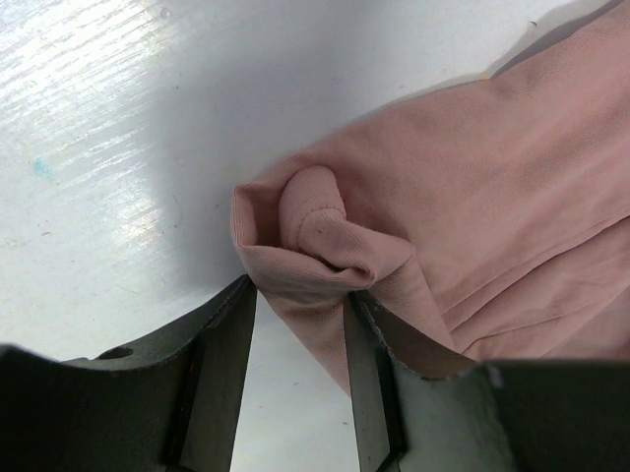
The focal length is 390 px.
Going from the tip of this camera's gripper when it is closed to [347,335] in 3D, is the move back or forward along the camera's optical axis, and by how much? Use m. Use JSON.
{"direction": "back", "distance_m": 0.021}

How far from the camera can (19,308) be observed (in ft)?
0.45

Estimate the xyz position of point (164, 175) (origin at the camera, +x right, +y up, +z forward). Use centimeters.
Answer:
(-4.8, 2.0, 12.4)

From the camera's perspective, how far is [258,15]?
4.20 inches

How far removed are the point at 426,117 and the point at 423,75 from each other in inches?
0.55

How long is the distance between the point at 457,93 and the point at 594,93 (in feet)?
0.18

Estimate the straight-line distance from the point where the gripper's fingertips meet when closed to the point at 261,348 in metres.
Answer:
0.04

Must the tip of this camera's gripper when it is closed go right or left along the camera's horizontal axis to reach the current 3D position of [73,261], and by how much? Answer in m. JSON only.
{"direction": "left", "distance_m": 0.077}

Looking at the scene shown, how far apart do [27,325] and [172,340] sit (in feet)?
0.31

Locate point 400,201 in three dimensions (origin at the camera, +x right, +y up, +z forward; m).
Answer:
(0.033, 0.014, 0.145)

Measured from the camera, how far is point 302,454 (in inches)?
8.96

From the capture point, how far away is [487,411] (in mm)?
34

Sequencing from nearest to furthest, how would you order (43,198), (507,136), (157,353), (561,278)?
(157,353)
(43,198)
(507,136)
(561,278)

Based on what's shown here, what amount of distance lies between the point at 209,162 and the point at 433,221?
0.09m

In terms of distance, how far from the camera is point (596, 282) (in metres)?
0.18

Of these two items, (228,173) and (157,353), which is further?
(228,173)

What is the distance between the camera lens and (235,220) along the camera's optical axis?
12.8 centimetres

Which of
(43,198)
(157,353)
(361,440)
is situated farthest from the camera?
(43,198)

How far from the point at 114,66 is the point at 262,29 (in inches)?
1.66

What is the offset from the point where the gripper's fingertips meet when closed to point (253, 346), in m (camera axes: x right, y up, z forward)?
(-0.021, -0.031, 0.023)

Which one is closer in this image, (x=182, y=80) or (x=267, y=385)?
(x=182, y=80)

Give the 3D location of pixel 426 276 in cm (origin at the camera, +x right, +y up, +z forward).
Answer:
(4.9, -1.6, 16.5)

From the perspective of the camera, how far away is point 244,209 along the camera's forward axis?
131mm

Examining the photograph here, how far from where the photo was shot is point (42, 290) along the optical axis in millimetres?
134

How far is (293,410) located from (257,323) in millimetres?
68

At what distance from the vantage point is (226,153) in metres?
0.12
